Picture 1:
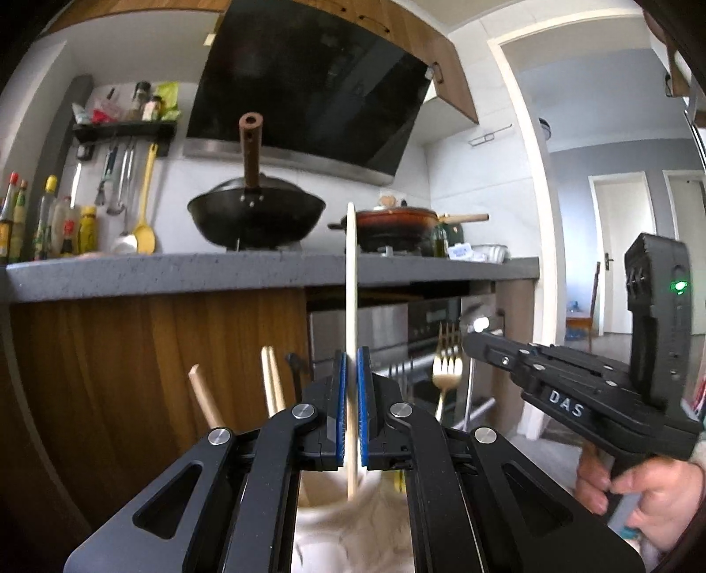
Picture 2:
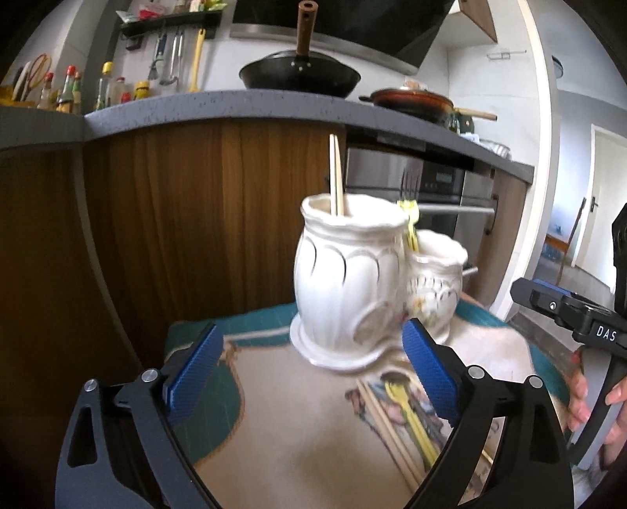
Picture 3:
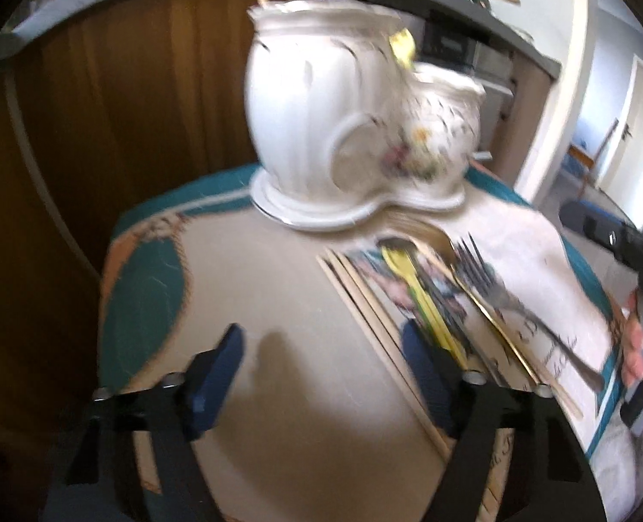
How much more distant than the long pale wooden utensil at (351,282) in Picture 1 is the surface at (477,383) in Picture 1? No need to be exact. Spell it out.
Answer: Twenty-one inches.
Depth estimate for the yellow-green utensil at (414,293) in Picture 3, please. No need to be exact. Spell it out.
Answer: Six inches.
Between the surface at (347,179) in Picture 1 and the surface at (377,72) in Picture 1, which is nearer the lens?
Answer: The surface at (377,72) in Picture 1.
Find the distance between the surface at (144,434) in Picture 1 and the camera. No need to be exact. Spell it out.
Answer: Ten inches.
